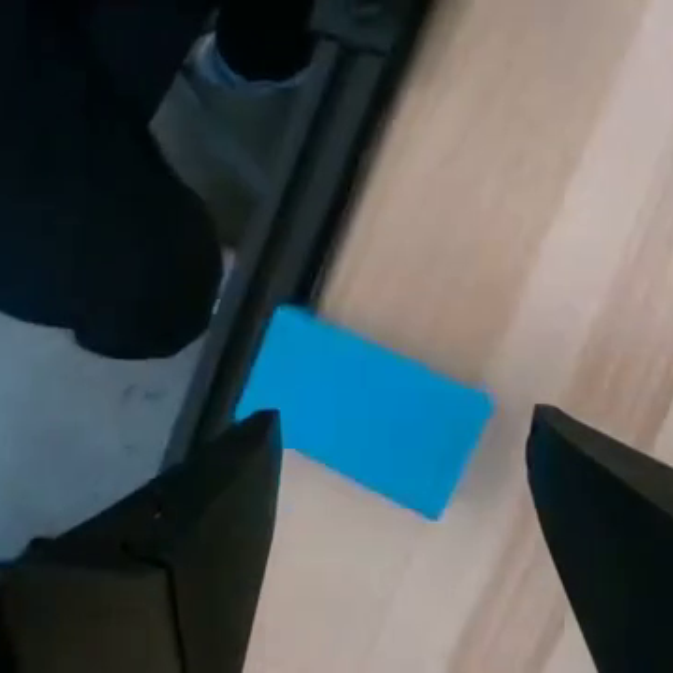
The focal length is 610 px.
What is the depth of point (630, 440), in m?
0.160
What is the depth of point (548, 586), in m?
0.165
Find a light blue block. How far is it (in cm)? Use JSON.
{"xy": [382, 419], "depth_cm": 15.8}
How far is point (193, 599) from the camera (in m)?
0.065
